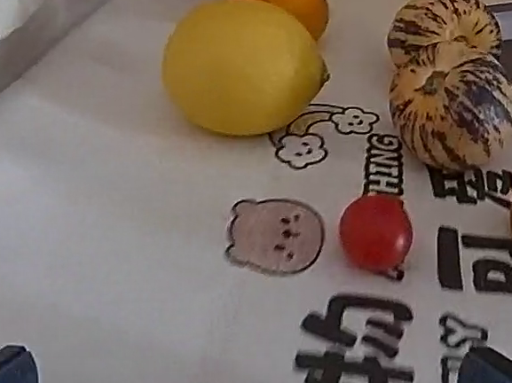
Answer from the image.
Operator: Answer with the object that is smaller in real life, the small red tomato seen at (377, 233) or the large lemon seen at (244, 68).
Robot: The small red tomato.
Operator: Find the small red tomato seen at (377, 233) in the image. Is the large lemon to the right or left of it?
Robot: Left.
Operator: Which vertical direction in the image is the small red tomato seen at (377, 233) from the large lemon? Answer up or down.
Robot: Down.
